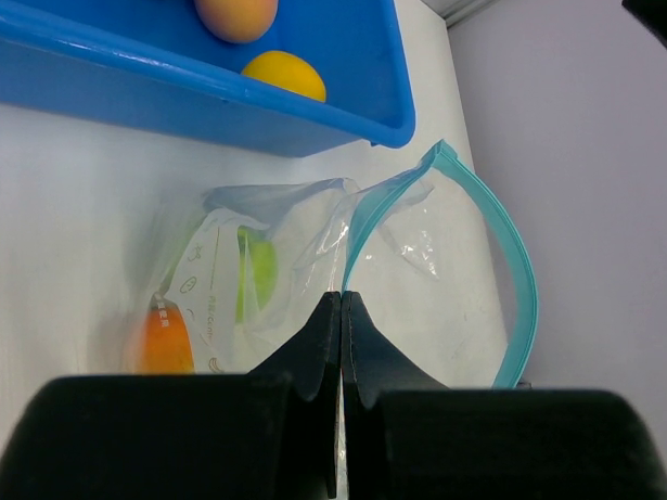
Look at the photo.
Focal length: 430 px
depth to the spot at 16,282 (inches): 10.2
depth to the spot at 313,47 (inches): 17.8
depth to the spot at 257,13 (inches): 14.8
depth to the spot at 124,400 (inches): 1.3
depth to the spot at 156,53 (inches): 8.6
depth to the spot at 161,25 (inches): 14.4
